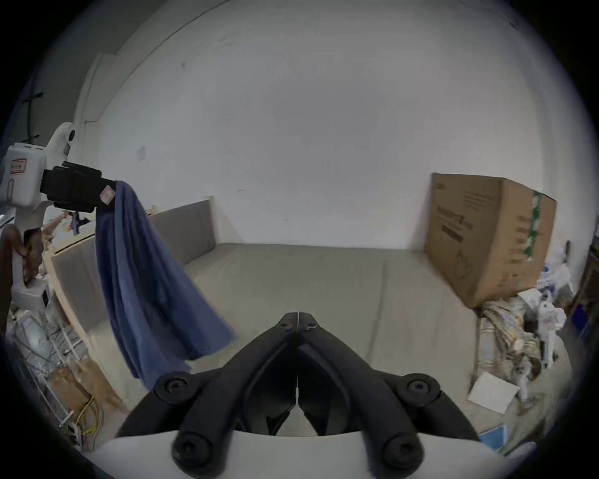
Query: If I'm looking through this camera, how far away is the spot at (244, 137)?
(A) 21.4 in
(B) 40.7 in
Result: B
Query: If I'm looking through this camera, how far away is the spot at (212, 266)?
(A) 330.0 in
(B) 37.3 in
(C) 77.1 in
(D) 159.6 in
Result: B
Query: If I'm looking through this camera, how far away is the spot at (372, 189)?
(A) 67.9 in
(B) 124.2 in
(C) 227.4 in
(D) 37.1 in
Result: D
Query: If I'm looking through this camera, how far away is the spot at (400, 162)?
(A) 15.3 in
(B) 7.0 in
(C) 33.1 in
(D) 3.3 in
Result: C
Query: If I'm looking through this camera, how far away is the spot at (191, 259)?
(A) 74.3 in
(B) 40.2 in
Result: B
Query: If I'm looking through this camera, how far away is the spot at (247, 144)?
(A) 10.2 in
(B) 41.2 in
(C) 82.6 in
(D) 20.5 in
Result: B
